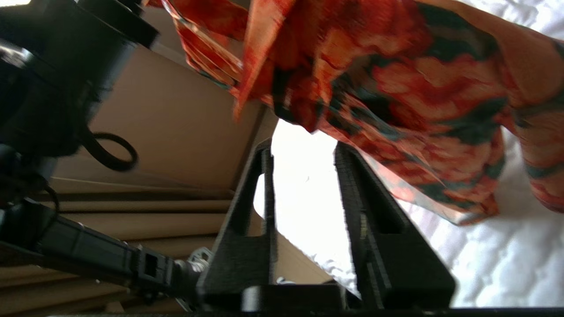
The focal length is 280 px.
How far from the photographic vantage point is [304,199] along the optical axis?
0.92 m

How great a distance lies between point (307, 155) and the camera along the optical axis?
929mm

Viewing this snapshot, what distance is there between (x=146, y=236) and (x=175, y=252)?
0.18 m

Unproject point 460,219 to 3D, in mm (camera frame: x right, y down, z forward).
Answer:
(405, 134, 645)

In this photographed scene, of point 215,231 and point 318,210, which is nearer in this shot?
point 318,210

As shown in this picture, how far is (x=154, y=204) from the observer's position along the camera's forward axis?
1398 millimetres

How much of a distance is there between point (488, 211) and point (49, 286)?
4.926ft

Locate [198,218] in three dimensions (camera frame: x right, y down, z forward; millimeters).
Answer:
(-471, 319, 1580)

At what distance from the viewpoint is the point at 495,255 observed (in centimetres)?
59.8

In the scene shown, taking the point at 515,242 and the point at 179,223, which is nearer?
the point at 515,242

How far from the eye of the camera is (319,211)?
2.870 feet

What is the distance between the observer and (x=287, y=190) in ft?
3.16

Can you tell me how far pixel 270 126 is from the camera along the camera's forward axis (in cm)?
189.9

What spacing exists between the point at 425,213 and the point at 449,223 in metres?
0.06

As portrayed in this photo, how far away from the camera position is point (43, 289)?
1095 millimetres

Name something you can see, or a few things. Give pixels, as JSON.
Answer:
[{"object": "shirt", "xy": [396, 79]}]

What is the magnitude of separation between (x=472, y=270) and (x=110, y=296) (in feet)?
4.71

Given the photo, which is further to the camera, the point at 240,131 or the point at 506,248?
the point at 240,131
